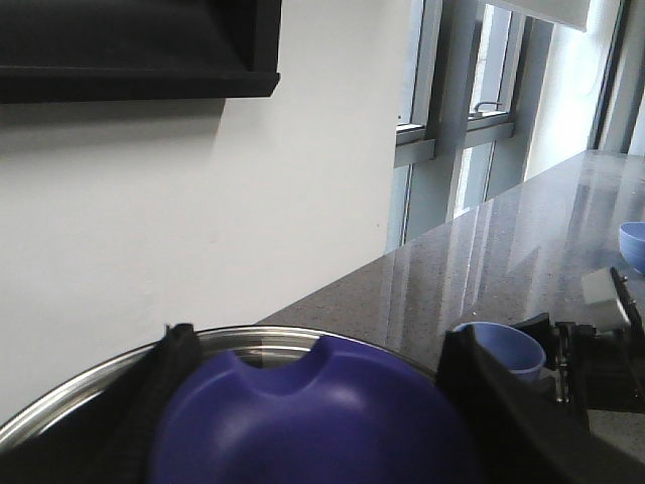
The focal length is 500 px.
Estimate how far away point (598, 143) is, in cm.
214.3
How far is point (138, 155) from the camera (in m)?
0.456
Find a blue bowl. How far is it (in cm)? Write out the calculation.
Location: (348, 413)
Edges: (166, 409), (454, 409)
Apparent size = 454 − 166 = 288 px
Real size ≈ 5.4 cm
Depth = focal length × real size ÷ apparent size = 500 × 5.4 ÷ 288 = 9.4 cm
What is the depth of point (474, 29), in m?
1.509
